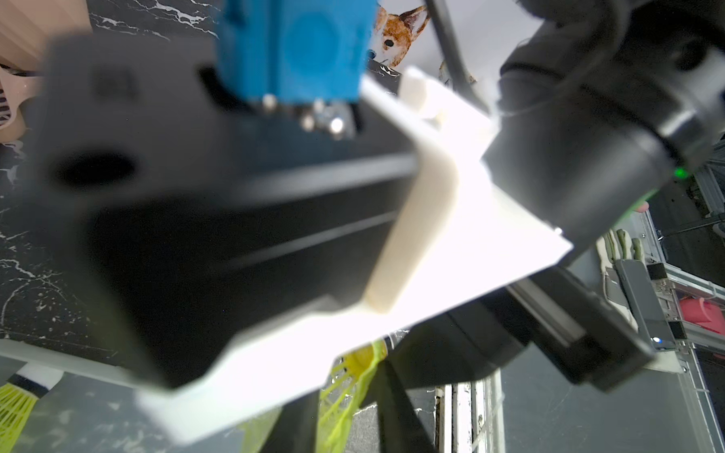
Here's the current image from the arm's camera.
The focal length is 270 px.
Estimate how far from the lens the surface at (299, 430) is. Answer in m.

0.065

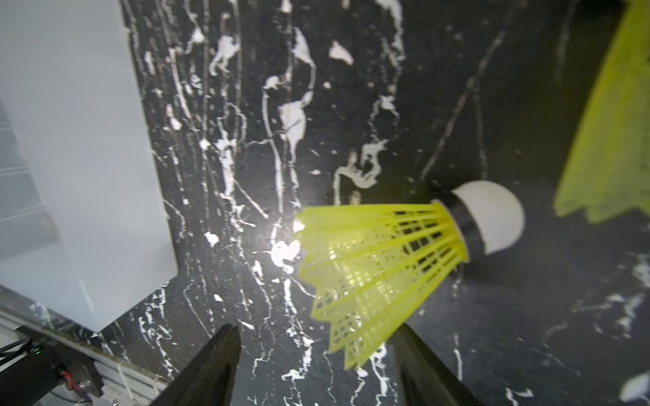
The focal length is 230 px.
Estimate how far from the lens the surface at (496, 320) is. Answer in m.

0.113

